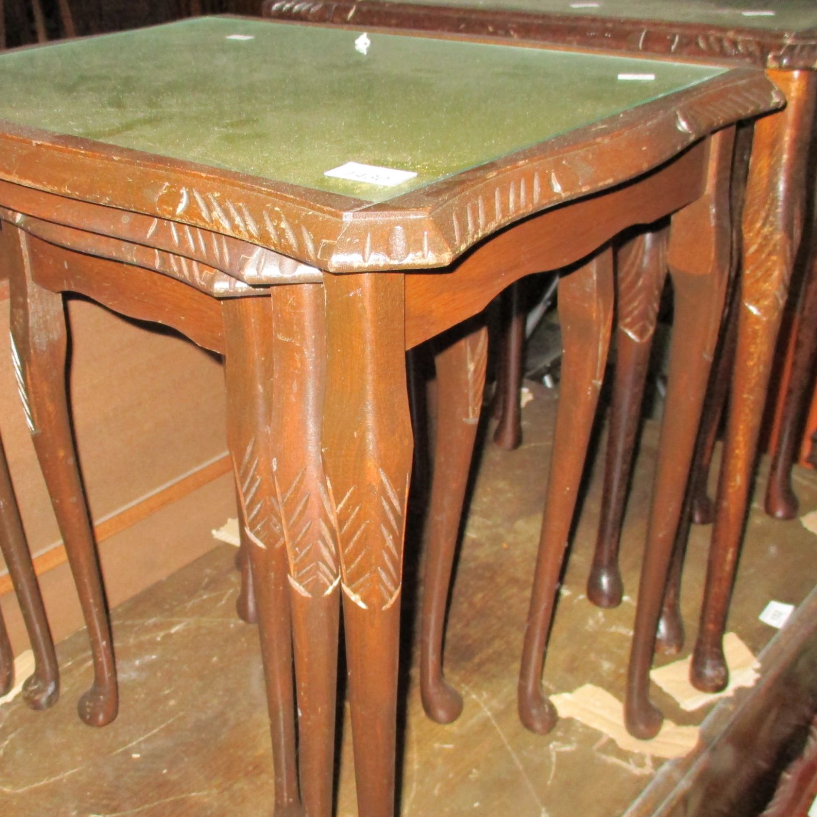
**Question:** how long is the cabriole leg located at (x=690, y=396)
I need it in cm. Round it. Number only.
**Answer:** 39

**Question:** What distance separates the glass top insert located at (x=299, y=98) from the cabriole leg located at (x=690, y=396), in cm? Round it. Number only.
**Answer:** 33

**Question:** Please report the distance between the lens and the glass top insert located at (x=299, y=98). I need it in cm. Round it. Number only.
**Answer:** 90

